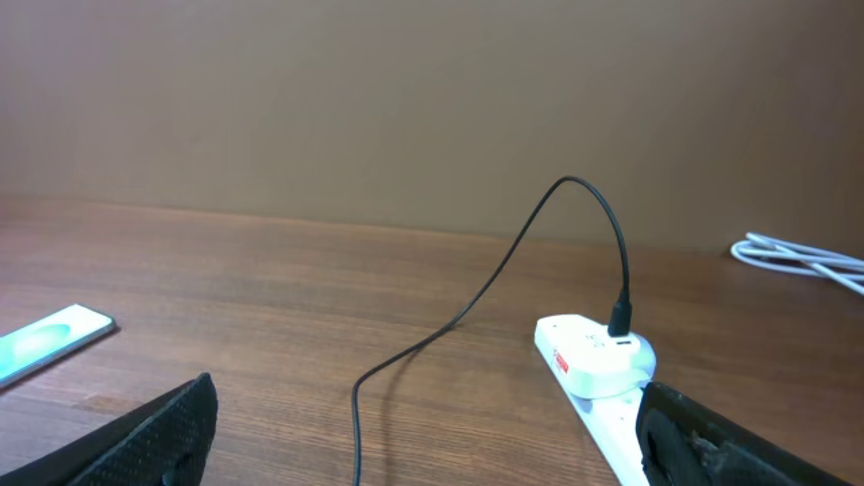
Query: How much farther forward along the tool axis is the phone than the fingertips (centimeters)?
Result: Still 23.9 cm.
Query: Give the horizontal offset in the image from the fingertips to the phone. (in centimeters)
Result: Something like 34.0 cm to the left.
